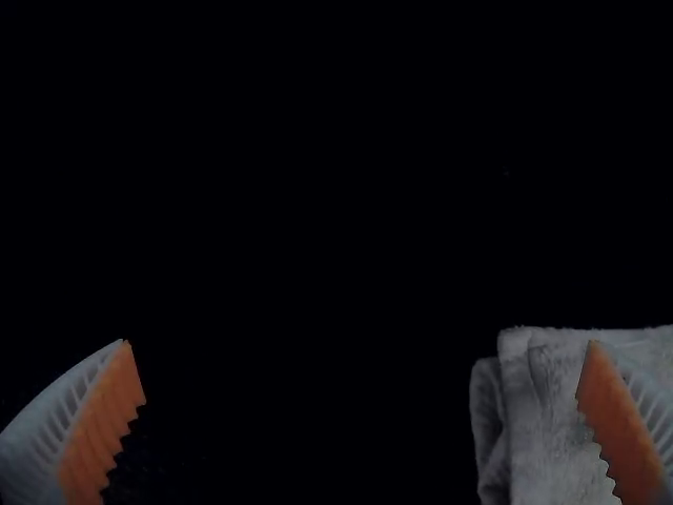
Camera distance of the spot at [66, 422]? 9.1cm.
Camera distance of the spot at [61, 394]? 9.6cm.
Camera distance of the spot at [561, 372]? 19.4cm.
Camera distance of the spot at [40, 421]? 8.7cm.
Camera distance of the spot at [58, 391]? 9.5cm.
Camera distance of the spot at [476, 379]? 21.9cm.
